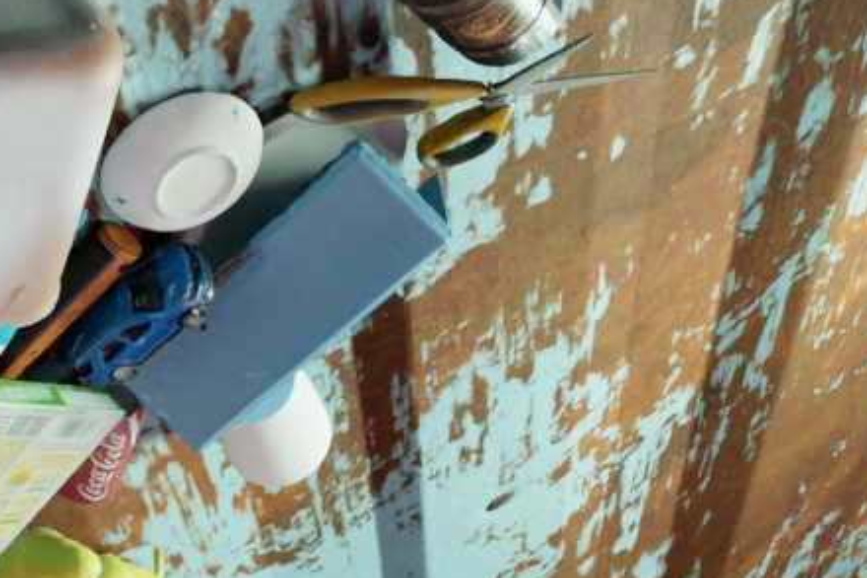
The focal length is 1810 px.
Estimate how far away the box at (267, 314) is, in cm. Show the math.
Opposite edges: (153, 418), (408, 186)
Real span: about 22.7 cm
Span in the image = sqrt((408 - 153)^2 + (418 - 186)^2) = 345 px
Distance from the camera = focal length * real span / span in the image = 1810 * 22.7 / 345 = 119.1 cm
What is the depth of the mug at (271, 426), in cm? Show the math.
Opposite edges: (228, 465), (315, 385)
Real span: about 8.6 cm
Span in the image = sqrt((315 - 228)^2 + (465 - 385)^2) = 118 px
Distance from the camera = focal length * real span / span in the image = 1810 * 8.6 / 118 = 131.9 cm
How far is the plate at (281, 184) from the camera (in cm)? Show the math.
Opposite edges: (184, 242), (401, 117)
Real span: about 16.3 cm
Span in the image = sqrt((401 - 184)^2 + (242 - 117)^2) = 250 px
Distance from the camera = focal length * real span / span in the image = 1810 * 16.3 / 250 = 118.0 cm
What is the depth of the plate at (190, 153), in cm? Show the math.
Opposite edges: (101, 163), (260, 163)
Real span: about 9.5 cm
Span in the image = 260 - 101 = 159 px
Distance from the camera = focal length * real span / span in the image = 1810 * 9.5 / 159 = 108.1 cm
